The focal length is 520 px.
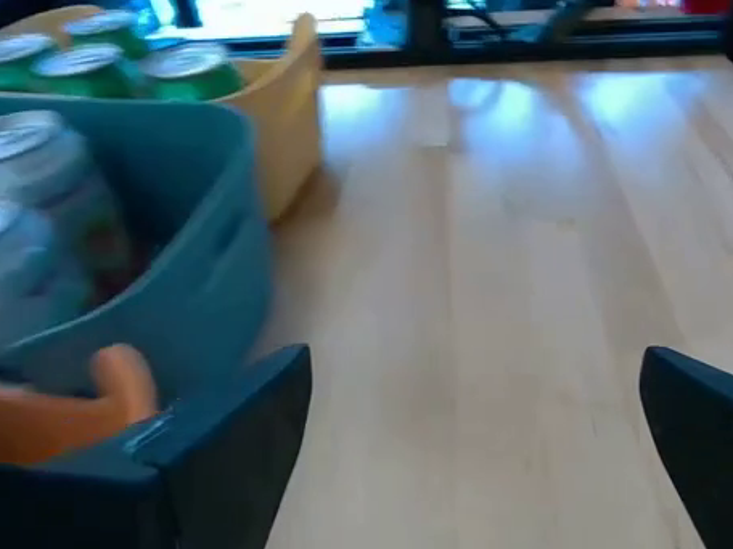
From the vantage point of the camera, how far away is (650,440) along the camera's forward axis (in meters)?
0.255

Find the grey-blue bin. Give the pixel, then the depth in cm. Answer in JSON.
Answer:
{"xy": [200, 228], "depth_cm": 24.3}

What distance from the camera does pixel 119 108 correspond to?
1.107 feet

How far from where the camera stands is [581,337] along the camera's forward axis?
0.307 meters

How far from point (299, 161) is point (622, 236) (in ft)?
0.836

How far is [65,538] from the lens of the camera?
47mm

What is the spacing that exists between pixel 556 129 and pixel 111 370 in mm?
431

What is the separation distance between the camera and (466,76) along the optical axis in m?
0.588

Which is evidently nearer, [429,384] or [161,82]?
[429,384]

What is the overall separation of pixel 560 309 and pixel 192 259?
220mm

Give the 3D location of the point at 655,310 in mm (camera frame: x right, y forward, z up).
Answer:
(183, 314, -23)

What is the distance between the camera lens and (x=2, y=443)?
0.834 feet

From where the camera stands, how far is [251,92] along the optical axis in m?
0.342

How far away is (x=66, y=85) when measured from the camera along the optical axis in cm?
37.3

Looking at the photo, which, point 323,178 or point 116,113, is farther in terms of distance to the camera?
point 323,178

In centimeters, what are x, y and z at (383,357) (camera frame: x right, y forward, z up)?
(1.1, 31.5, -5.0)

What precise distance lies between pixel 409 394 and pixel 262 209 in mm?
137

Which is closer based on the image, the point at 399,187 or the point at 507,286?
the point at 507,286
